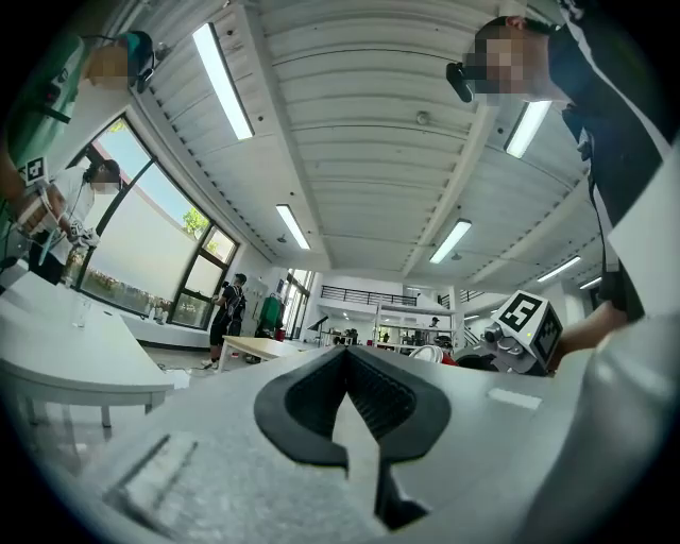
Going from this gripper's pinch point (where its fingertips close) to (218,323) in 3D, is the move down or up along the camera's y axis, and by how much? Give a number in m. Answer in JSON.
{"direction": "down", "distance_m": 0.845}

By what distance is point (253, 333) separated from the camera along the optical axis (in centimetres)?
338.4

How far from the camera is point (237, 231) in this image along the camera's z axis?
3154 mm

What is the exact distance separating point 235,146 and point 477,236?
393.7cm

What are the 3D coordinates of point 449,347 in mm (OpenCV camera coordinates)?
(2205, 1684, 2704)

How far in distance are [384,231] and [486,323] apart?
5.432 metres

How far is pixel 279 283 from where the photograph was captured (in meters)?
4.974

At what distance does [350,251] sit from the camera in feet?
11.738

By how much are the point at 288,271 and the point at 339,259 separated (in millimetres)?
2073

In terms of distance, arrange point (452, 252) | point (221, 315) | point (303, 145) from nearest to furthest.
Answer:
point (303, 145) < point (221, 315) < point (452, 252)

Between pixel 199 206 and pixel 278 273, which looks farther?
pixel 278 273

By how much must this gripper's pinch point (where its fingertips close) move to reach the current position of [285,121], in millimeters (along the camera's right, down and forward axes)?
(-579, -1502, 1113)

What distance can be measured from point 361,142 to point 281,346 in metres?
2.496

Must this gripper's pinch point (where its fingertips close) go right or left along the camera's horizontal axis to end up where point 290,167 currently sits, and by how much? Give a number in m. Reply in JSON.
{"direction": "left", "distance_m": 0.606}

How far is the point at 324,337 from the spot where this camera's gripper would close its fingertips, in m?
6.303

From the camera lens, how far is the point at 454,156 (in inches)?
50.99

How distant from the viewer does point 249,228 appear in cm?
338.0

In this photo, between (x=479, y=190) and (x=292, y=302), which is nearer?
(x=479, y=190)

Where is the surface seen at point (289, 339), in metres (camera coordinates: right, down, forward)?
(-1.782, 2.483, 4.968)

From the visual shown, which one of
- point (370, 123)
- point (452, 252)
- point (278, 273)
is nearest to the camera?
point (370, 123)

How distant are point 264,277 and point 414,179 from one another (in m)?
4.305

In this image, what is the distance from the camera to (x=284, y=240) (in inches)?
112.86

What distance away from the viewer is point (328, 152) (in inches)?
62.65

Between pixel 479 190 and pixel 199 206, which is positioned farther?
pixel 199 206

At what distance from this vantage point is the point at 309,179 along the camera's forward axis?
6.507 feet

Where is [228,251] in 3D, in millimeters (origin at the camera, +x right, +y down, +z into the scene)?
(-2684, -350, 3316)

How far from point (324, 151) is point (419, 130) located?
40.50 inches
